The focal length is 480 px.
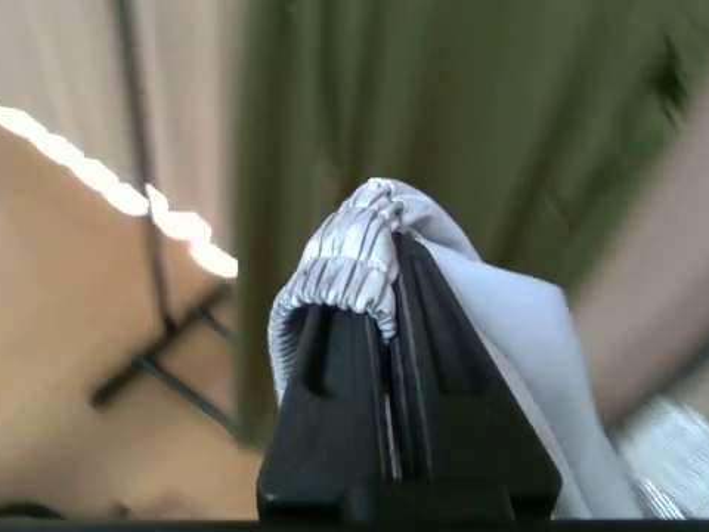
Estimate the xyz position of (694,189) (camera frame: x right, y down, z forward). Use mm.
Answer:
(394, -88, 562)

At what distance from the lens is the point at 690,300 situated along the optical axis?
0.646 metres

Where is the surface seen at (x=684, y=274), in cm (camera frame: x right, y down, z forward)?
(42.6, 1.0, 62.6)

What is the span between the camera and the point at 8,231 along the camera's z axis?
104.9 centimetres

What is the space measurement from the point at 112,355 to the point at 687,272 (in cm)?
94.3

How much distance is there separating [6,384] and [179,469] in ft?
1.158

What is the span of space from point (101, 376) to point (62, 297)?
204 millimetres

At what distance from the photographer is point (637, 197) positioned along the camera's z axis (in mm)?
586

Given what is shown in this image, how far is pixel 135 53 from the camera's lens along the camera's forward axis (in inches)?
30.09

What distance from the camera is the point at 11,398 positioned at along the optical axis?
2.713 feet

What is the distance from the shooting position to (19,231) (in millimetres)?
1054

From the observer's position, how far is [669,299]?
0.657 m

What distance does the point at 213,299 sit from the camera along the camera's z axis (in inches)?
40.34

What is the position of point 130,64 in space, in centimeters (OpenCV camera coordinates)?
(-36.7, -33.1, 77.5)

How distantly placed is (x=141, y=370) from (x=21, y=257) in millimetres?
395

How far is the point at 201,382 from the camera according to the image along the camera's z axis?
89.6cm
